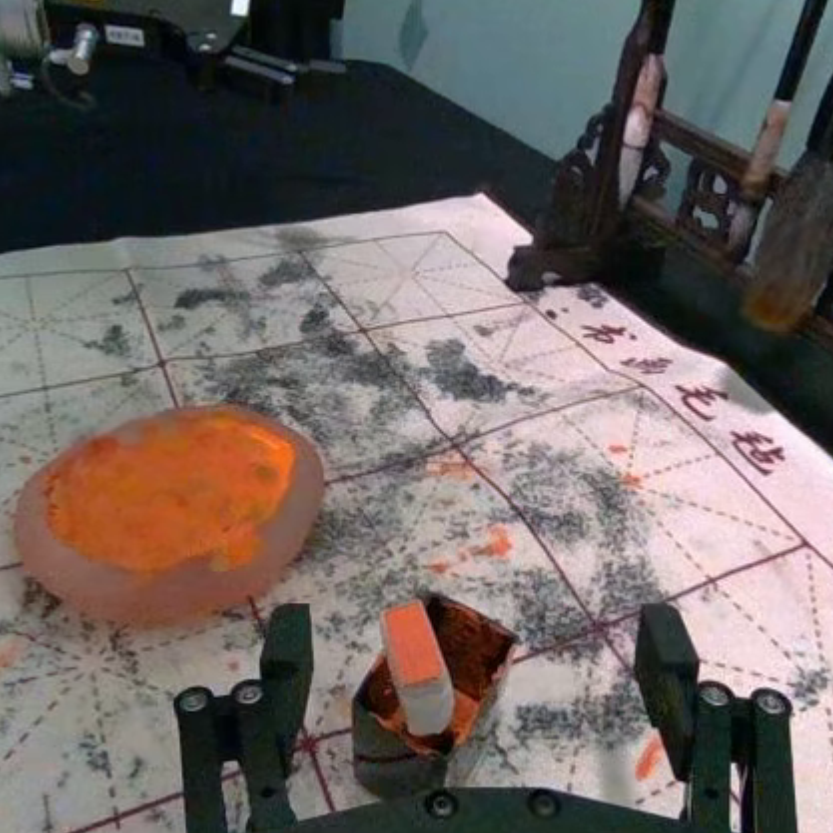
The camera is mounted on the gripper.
Quick check: width of the orange-ended block at (418,666) in centimeters? 1.1 centimetres
What is the length of the orange-ended block at (418,666) at its widest or tallest, whichever is longer in centimeters? 3.0 centimetres
Ranking the orange-ended block at (418,666) and the dish at (174,512) by distance from the camera, which comes out farther? the dish
Depth to the box at (484,652), please. (in centimeters) 20.4 centimetres
Straight-line distance, the orange-ended block at (418,666) to the box at (484,652) in centimeters? 5.3 centimetres
